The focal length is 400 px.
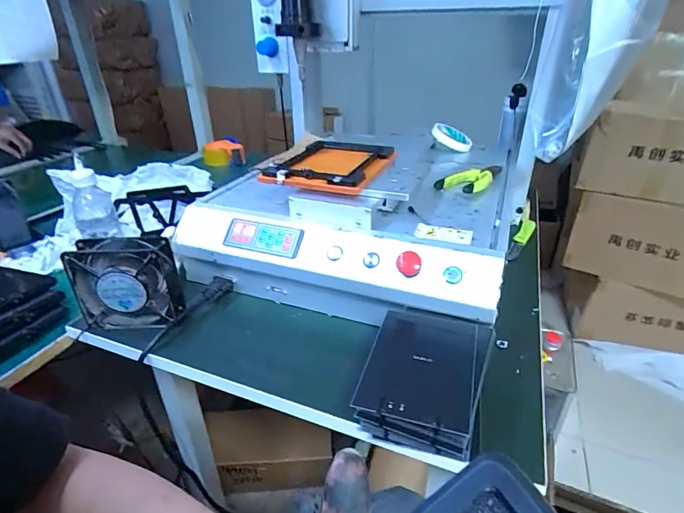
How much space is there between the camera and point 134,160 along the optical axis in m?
1.517

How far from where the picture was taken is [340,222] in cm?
54.2

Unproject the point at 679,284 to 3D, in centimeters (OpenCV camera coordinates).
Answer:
(112.5, 9.3, 133.6)

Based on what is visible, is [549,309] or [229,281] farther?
[549,309]

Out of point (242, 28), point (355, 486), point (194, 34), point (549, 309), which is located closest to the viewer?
point (355, 486)

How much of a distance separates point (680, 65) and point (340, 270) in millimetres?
1171

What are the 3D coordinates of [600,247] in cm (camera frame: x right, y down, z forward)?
(90.4, -3.0, 140.2)

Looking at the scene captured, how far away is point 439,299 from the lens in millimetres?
463

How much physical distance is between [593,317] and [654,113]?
761 mm

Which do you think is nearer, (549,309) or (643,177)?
(643,177)

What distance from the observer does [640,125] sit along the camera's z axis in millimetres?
1147

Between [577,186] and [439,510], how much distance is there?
1.479 meters

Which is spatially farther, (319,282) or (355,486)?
(319,282)

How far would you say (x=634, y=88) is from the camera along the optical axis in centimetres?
105.9

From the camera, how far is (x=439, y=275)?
469mm

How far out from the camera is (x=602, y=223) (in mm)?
1365

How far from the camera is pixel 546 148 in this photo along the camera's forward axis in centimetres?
69.6

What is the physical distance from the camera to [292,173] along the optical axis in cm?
56.3

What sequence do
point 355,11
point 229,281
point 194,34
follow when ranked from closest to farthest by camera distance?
point 229,281 < point 355,11 < point 194,34

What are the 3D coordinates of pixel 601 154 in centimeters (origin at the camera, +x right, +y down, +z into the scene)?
(81.2, -31.8, 125.3)

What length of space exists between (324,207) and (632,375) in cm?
149.7

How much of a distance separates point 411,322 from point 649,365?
56.95 inches

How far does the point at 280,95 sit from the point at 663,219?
1238 millimetres
